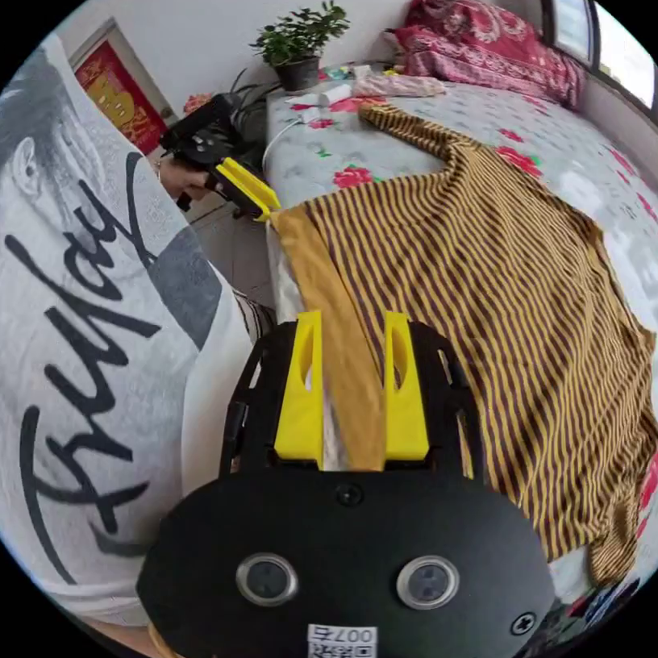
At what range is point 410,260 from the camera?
240mm

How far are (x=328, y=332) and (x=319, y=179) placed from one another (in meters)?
0.276

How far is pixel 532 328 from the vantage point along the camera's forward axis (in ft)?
0.598

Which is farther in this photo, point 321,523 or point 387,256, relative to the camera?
point 387,256

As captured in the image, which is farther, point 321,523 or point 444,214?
point 444,214

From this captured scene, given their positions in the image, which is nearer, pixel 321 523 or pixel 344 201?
pixel 321 523

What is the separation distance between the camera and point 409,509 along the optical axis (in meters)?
0.041

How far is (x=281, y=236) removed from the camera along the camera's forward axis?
0.902 ft

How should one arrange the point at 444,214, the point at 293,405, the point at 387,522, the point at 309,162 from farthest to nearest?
the point at 309,162, the point at 444,214, the point at 293,405, the point at 387,522

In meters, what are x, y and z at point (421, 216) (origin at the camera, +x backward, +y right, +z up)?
(-0.261, 0.121, 0.148)

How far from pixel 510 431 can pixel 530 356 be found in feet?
0.260

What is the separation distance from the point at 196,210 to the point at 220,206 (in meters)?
0.191

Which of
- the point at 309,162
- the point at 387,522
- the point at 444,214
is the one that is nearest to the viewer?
the point at 387,522

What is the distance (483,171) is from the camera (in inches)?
10.81

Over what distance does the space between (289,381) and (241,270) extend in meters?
1.273

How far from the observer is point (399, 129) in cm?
34.8

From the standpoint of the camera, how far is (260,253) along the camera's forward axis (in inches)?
47.94

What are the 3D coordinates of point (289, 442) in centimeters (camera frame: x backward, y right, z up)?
(-6.3, -1.2, -3.4)

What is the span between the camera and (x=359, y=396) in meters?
0.202

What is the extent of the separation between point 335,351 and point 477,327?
0.146 metres

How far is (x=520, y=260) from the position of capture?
0.212 meters

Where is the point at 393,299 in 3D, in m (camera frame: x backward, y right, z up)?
(-0.228, 0.067, 0.030)

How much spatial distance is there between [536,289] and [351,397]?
24.8cm
